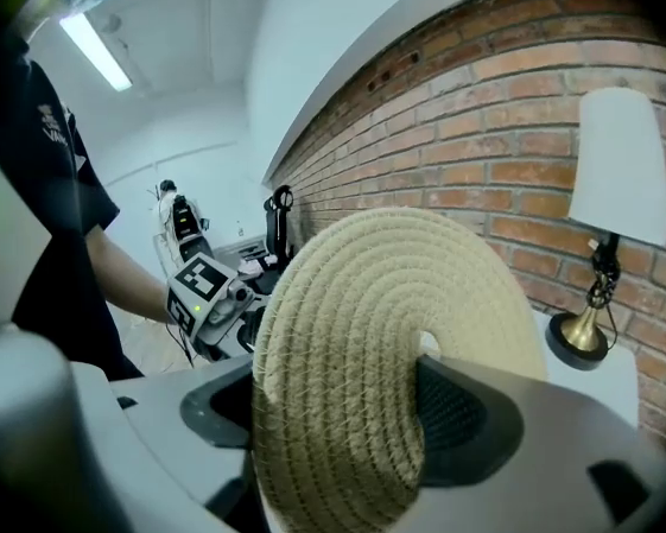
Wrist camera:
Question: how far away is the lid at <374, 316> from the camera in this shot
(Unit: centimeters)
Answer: Looks like 8.4 cm.

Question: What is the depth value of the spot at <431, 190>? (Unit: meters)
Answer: That's 0.438 m.

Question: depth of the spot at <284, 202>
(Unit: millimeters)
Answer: Close to 1318 mm.

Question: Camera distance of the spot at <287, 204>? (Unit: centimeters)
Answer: Approximately 136.8 cm.

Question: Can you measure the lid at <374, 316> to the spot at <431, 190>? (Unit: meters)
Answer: I get 0.495 m.

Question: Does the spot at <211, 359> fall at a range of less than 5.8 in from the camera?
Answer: No

